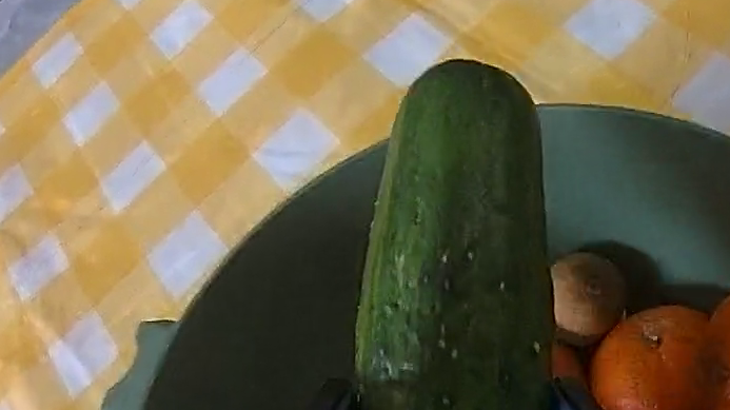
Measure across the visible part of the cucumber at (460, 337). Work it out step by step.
Actual size ~ 3.5 cm
Endpoints: (356, 332), (550, 342)
Size in the image = sqrt((550 - 356)**2 + (342 - 332)**2) = 194 px
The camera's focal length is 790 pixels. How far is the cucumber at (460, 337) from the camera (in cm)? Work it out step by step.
Depth = focal length * actual size / size in the image = 790 * 3.5 / 194 = 14.3 cm
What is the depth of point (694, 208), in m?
0.203
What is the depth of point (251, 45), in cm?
35.2
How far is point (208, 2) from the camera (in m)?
0.376
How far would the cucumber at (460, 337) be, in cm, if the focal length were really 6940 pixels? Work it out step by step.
Depth = focal length * actual size / size in the image = 6940 * 3.5 / 194 = 125.2 cm
